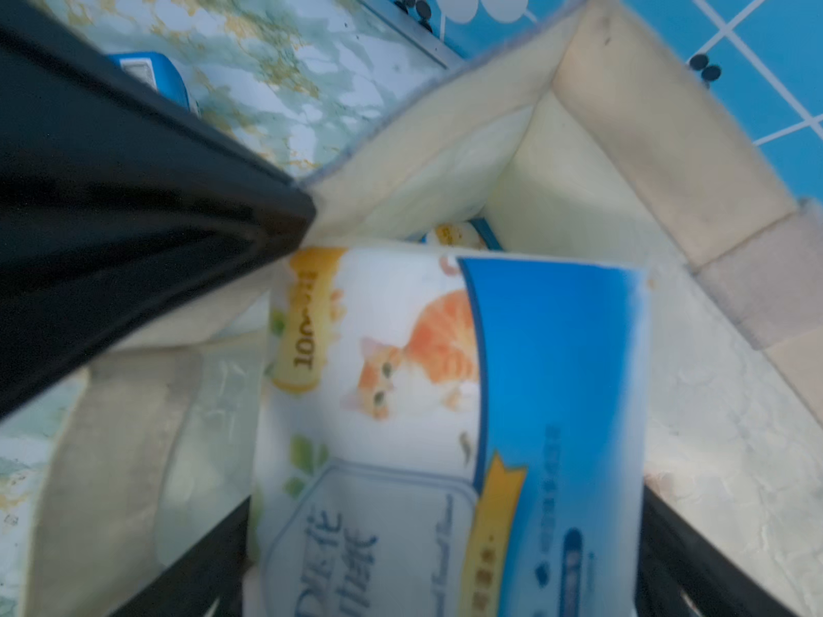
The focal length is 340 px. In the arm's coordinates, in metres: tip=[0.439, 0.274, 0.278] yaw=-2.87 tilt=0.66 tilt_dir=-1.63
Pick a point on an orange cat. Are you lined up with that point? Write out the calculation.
Orange cat: at (416, 378)
Going straight down, the gripper lands at: (443, 498)
Offset right in the image ≈ -0.012 m
Offset up in the image ≈ 0.031 m
Image right, in the arm's axes = (cos(yaw), sin(yaw)) = (cos(-2.87), sin(-2.87)) = (-0.963, -0.268)
Image up, in the arm's axes = (-sin(yaw), cos(yaw)) = (0.268, -0.963)
Move = offset right × image right + offset up × image up = -0.012 × (-0.963, -0.268) + 0.031 × (0.268, -0.963) = (0.020, -0.027) m
Goal = tip + move = (0.439, 0.274) + (0.020, -0.027) = (0.459, 0.247) m
Length of the move = √(0.020² + (-0.027)²) = 0.034 m
Lined up (within 0.02 m)? 0.034 ≥ 0.02, so no
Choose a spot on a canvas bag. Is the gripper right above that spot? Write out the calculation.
Canvas bag: at (571, 138)
Going straight down, the gripper lands at: (443, 498)
Offset right in the image ≈ 0.048 m
Offset up in the image ≈ 0.111 m
Image right, in the arm's axes = (cos(yaw), sin(yaw)) = (cos(-2.87), sin(-2.87)) = (-0.963, -0.268)
Image up, in the arm's axes = (-sin(yaw), cos(yaw)) = (0.268, -0.963)
Move = offset right × image right + offset up × image up = 0.048 × (-0.963, -0.268) + 0.111 × (0.268, -0.963) = (-0.016, -0.120) m
Goal = tip + move = (0.439, 0.274) + (-0.016, -0.120) = (0.423, 0.154) m
Length of the move = √((-0.016)² + (-0.120)²) = 0.121 m
Lined up (within 0.02 m)? 0.121 ≥ 0.02, so no
